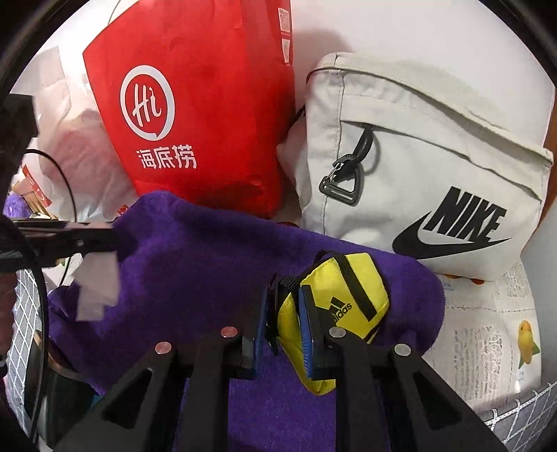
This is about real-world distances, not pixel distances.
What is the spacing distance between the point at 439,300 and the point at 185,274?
9.15 inches

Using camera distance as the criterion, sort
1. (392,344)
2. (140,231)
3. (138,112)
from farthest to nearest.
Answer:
1. (140,231)
2. (138,112)
3. (392,344)

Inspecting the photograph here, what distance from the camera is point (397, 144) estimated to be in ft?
0.432

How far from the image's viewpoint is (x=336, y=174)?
0.161 metres

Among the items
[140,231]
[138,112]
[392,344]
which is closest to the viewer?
[392,344]

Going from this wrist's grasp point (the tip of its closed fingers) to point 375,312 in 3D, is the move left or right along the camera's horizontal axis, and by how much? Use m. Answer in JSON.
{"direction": "right", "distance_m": 0.068}

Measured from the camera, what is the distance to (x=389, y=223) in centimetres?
15.6

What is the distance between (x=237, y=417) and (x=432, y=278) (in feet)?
0.629

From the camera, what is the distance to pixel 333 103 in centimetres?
14.5

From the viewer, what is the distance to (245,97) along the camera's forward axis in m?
0.133

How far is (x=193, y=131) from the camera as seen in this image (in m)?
0.161

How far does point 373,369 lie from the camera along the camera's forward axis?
0.066 meters

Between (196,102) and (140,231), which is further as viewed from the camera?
(140,231)

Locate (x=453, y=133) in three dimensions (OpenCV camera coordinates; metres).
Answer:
(0.135, -0.082, 0.115)

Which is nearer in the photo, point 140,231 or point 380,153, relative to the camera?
point 380,153

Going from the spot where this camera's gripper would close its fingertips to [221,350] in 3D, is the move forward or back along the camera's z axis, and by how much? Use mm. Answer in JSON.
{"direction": "back", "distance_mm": 61}

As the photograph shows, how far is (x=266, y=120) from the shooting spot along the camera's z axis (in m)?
0.164

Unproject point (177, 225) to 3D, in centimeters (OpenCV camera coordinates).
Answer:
(-12.0, -1.3, 22.4)

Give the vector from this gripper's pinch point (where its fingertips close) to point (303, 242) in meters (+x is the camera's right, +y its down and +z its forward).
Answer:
(0.016, -0.031, 0.056)

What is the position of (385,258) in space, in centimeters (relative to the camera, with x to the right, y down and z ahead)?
(8.6, 1.8, 16.6)

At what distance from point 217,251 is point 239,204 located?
0.177ft

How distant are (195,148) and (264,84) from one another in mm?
85

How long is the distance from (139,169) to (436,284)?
1.140 ft

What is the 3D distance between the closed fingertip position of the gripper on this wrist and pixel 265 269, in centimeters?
6.8

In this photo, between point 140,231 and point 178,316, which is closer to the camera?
point 178,316

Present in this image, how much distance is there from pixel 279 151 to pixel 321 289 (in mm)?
138

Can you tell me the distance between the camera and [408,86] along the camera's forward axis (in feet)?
0.364
